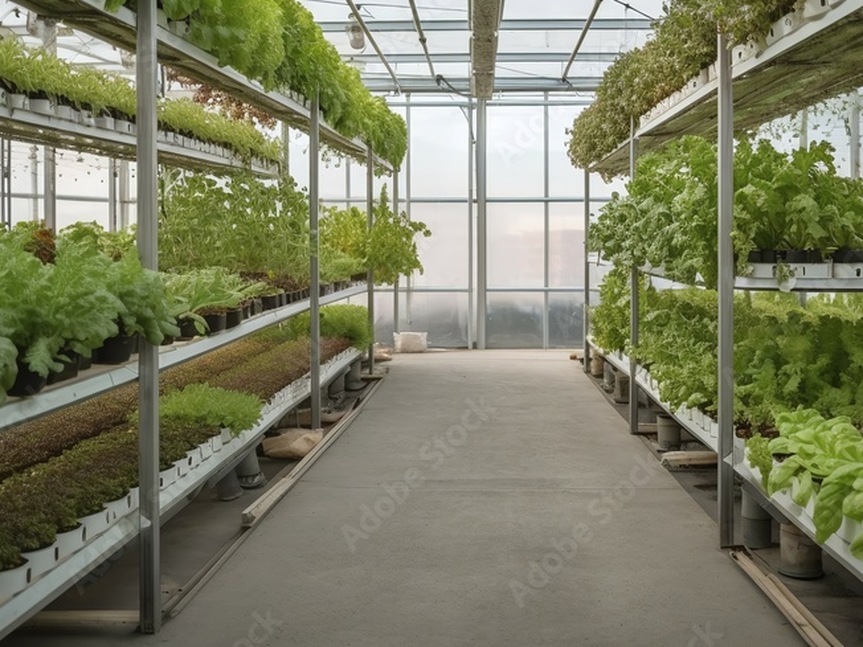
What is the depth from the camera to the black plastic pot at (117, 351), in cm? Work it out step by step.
Opposite edges: (95, 350), (134, 349)
Physical size parallel to the image plane ≈ 14.2 cm
Size in the image = √((134 - 95)² + (350 - 349)²) = 39 px
Focal length ≈ 840 px
Depth = focal length × physical size / size in the image = 840 × 14.2 / 39 = 305.8 cm
